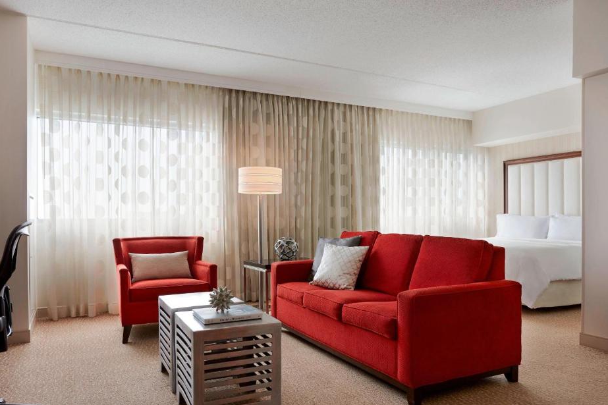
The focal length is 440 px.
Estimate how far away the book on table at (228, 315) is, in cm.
235.0
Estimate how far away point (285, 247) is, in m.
4.621
